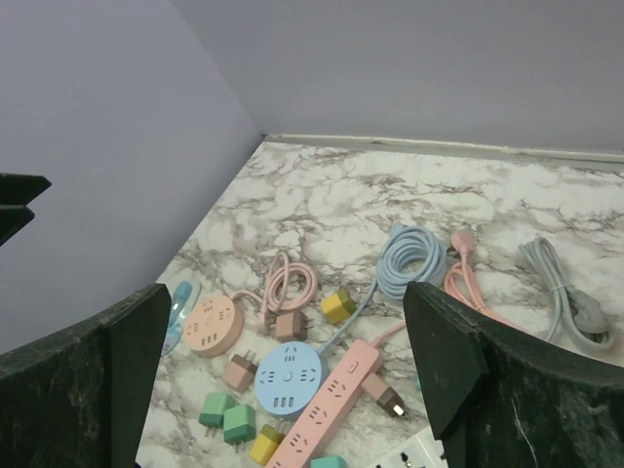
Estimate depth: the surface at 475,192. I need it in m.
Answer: The depth is 0.704 m.
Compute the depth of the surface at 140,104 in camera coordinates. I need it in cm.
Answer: The depth is 86.8 cm.
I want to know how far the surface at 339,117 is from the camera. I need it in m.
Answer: Around 0.919 m.
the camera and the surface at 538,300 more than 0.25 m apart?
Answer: yes
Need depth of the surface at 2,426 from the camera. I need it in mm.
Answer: About 64 mm.
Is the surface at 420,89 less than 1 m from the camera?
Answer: yes
